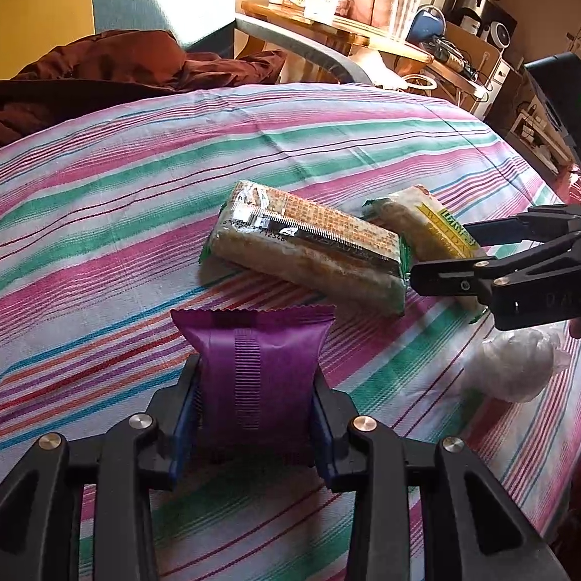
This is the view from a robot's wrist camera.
The estimate for the length of the long cracker packet seen at column 276, row 233 is 9.5cm.
Between the long cracker packet seen at column 276, row 233 and the purple packet seen at column 259, row 358, the more distant from the lens is the long cracker packet.
The real-world distance between the long cracker packet seen at column 276, row 233 and the purple packet seen at column 259, row 358 is approximately 6.9cm.
